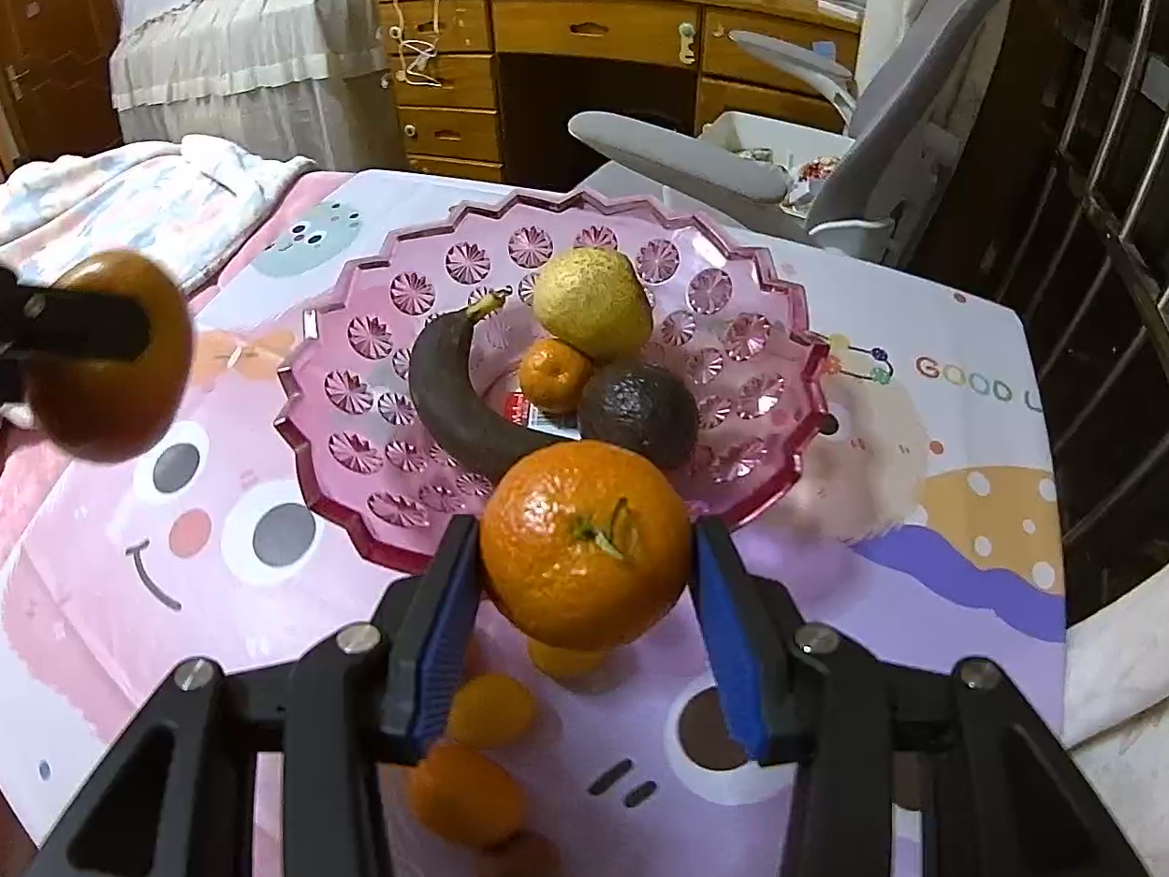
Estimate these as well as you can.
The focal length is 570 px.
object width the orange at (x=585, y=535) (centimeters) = 4.1
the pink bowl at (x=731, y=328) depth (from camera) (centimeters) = 32.1
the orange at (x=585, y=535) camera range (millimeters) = 101
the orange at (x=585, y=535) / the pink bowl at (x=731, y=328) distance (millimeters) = 242
